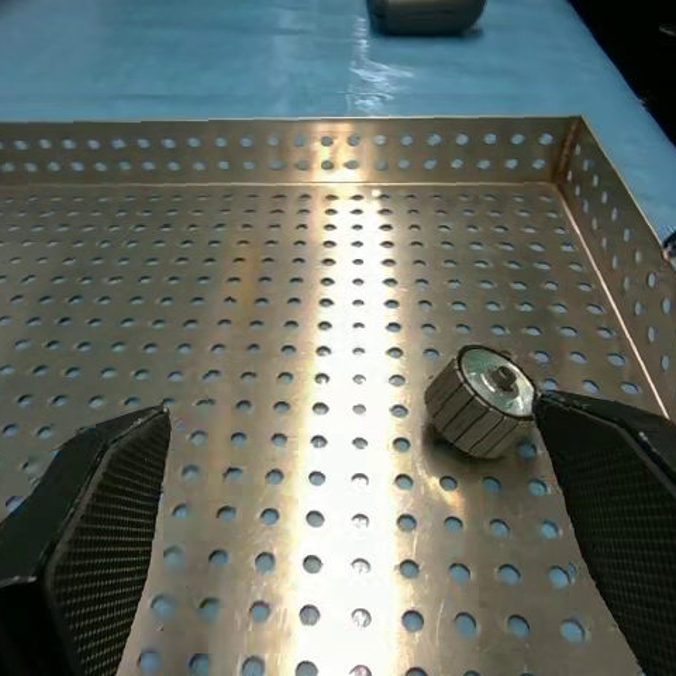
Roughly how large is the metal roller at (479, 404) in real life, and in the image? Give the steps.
Actual span ≈ 3.6 cm
Opposite edges: (448, 440), (516, 364)
Apparent span = sqrt((516 - 448)^2 + (440 - 364)^2) = 102 px
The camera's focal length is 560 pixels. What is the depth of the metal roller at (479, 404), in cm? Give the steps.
Depth = focal length * actual span / apparent span = 560 * 3.6 / 102 = 19.8 cm
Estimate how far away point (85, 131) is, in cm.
30.8
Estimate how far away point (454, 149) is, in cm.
29.6
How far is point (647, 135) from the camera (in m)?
0.348
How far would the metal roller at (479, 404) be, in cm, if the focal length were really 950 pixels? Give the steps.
Depth = focal length * actual span / apparent span = 950 * 3.6 / 102 = 33.5 cm
